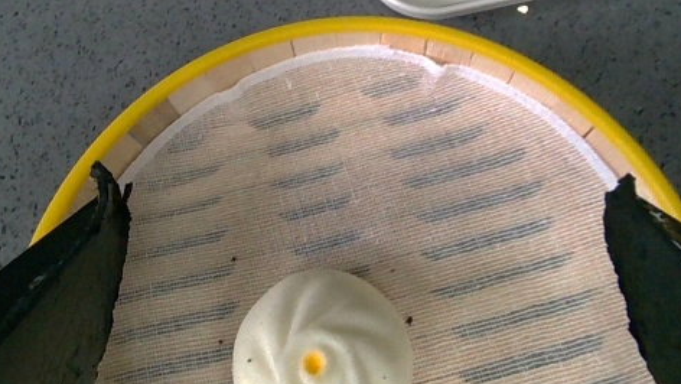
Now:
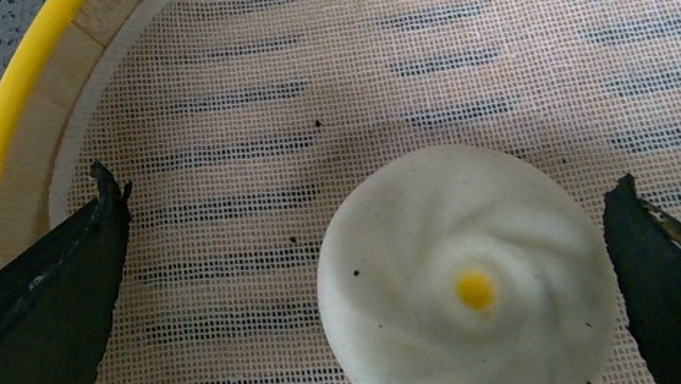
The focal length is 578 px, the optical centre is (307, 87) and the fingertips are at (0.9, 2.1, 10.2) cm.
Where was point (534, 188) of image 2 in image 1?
[356, 295]
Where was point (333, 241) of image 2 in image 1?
[239, 340]
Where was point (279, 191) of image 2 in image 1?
[210, 308]
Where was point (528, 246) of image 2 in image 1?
[345, 333]
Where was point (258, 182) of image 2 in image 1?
[196, 304]
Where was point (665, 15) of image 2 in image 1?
[453, 165]
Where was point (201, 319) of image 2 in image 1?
out of view
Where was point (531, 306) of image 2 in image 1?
[346, 371]
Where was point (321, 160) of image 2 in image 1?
[236, 285]
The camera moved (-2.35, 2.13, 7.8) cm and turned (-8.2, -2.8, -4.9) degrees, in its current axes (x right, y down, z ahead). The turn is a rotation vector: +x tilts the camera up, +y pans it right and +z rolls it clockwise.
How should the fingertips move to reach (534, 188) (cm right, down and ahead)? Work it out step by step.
Match in image 1: (356, 295)
Lens distortion: small
Without the rotation = (356, 295) rotated by (8.2, 2.8, 4.9) degrees = (368, 211)
Shift in x = 368 - 534 = -166 px
Pixels from centre = 368 - 307 = 61 px
Depth = (focal length * move right - pixels from centre * move ahead) / shift = (578 * (-2.35) - 61 * 7.8) / (-166) = (-1358.3 - 475.8) / (-166) = -1834.1 / (-166) = 11.0 cm
Right of the camera = (x - centre x) * depth / focal length = (534 - 307) * 11.0 / 578 = 4.3 cm
Down from the camera = (y - centre y) * depth / focal length = (188 - 87) * 11.0 / 578 = 1.9 cm
From the fingertips = (right, down, depth) - fingertips = (4.3, 1.9, 11.0) - (0.9, 2.1, 10.2) = (3.4, -0.2, 0.8) cm
Between the fingers? maybe
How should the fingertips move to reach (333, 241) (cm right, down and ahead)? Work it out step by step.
Match in image 1: (239, 340)
Lens distortion: small
Without the rotation = (239, 340) rotated by (8.2, 2.8, 4.9) degrees = (253, 241)
Shift in x = 253 - 333 = -80 px
Pixels from centre = 253 - 307 = -54 px
Depth = (focal length * move right - pixels from centre * move ahead) / shift = (578 * (-2.35) - (-54) * 7.8) / (-80) = (-1358.3 - (-421.2)) / (-80) = -937.1 / (-80) = 11.7 cm
Right of the camera = (x - centre x) * depth / focal length = (333 - 307) * 11.7 / 578 = 0.5 cm
Down from the camera = (y - centre y) * depth / focal length = (241 - 87) * 11.7 / 578 = 3.1 cm
From the fingertips = (right, down, depth) - fingertips = (0.5, 3.1, 11.7) - (0.9, 2.1, 10.2) = (-0.4, 1.0, 1.5) cm
Between the fingers? maybe
